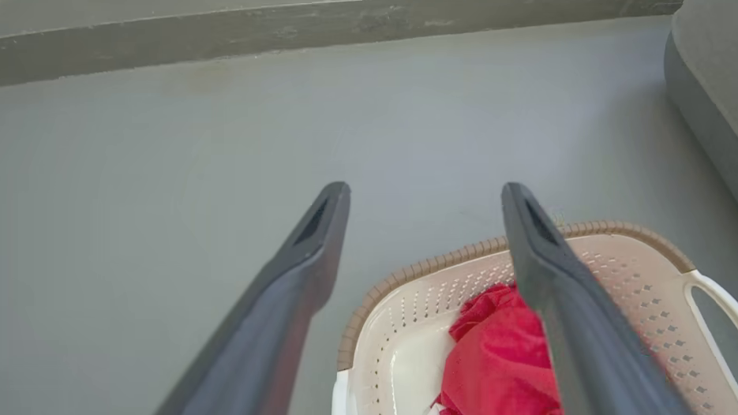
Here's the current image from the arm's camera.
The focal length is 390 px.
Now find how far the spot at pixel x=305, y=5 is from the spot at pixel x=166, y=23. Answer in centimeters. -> around 17.8 cm
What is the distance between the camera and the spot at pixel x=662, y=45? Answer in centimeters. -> around 56.2 cm
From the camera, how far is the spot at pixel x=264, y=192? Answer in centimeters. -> around 47.3 cm
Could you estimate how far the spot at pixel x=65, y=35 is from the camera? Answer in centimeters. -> around 49.0 cm
